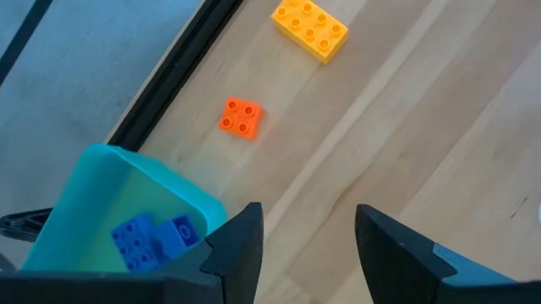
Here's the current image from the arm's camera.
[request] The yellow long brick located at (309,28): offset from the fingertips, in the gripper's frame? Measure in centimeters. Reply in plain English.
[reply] The hand-frame displacement from the fingertips to the yellow long brick located at (309,28) is 1.3 cm to the right, 8.2 cm up and 19.1 cm forward.
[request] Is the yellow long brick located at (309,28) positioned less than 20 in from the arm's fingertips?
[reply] Yes
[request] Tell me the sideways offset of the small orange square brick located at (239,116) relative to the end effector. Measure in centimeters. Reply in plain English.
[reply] Lining my fingers up with the small orange square brick located at (239,116) takes a sideways move of 5.0 cm to the left.
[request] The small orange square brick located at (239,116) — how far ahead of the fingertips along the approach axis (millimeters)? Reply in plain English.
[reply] Along the tool axis, the small orange square brick located at (239,116) sits beyond the tool tip by 175 mm.
